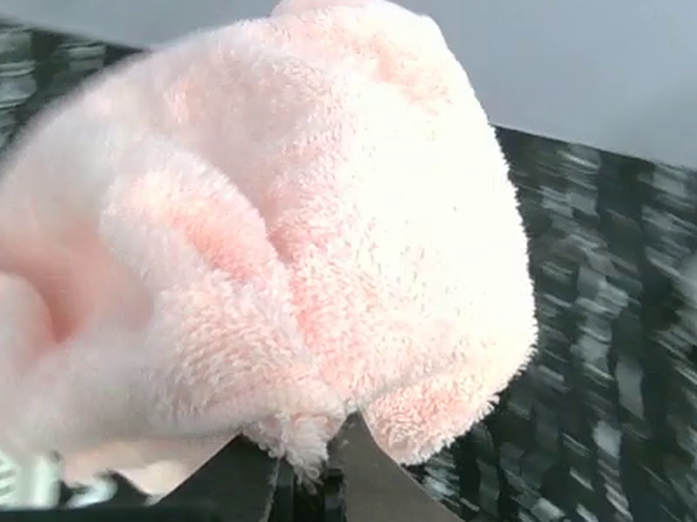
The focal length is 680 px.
Tell me whether the point at (569, 436) is closer to the camera than the point at (358, 448). (Y/N) Answer: N
Taking depth into account, what's the distance between the point at (569, 436) and the point at (358, 448)? Answer: Looks like 23.9 in.
I want to know how far the point at (306, 489) is from the camera. Answer: About 3.4 in from the camera.
If I'm looking through this camera, how far away is the point at (257, 132)? Answer: I'd estimate 5.4 in.
So how far away from us is the point at (501, 404) in this picture? Answer: Close to 25.0 in.
From the camera, how far is the point at (543, 156)? Answer: Its depth is about 30.3 in.
Please report the distance between the lens and the point at (182, 221). Answer: Its depth is about 4.9 in.
